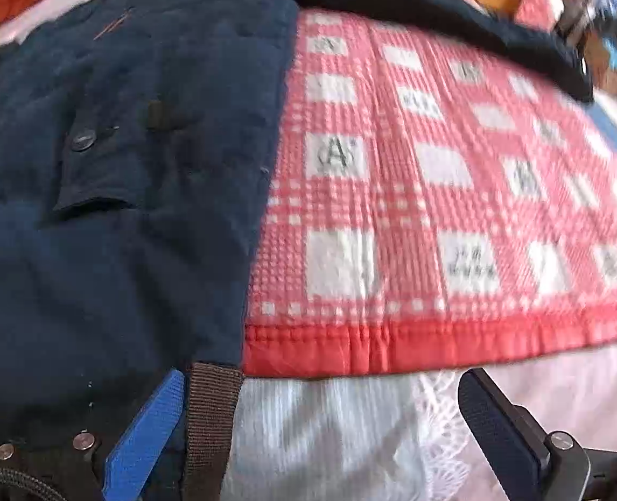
> Depth reading at point (567, 372) (cm)? Tell me briefly.
About 16.6 centimeters.
> Say how far point (452, 131) is from point (452, 190). Answer in cm. Tell me briefly.
It's about 7.2 centimeters.
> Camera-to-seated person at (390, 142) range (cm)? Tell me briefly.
I don't see a seated person.
> Locate a white sheet with one point.
(345, 477)
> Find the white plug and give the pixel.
The camera can't see the white plug from here.
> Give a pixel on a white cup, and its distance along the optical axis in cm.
This image doesn't seem to have a white cup in it.
